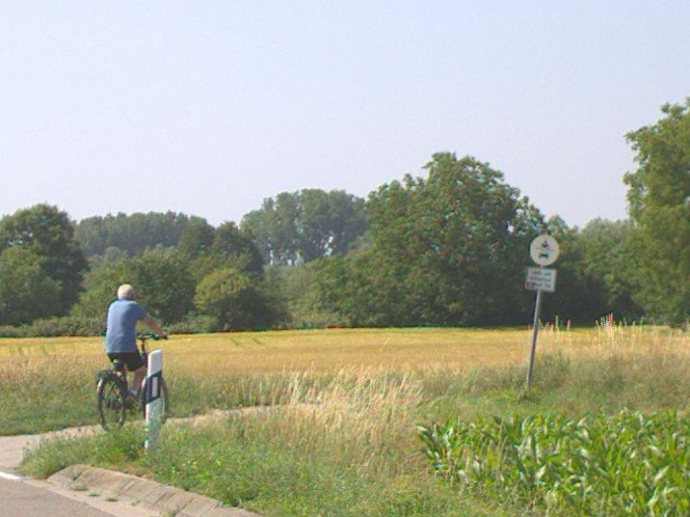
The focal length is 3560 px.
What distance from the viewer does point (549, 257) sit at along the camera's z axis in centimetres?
4899

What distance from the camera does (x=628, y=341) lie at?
51872 mm

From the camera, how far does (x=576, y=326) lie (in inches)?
2017

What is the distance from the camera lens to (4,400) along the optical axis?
45679mm

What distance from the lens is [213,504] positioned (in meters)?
25.3

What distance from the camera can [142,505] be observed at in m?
26.8

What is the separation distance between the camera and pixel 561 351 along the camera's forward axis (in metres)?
50.9

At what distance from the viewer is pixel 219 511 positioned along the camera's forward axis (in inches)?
981
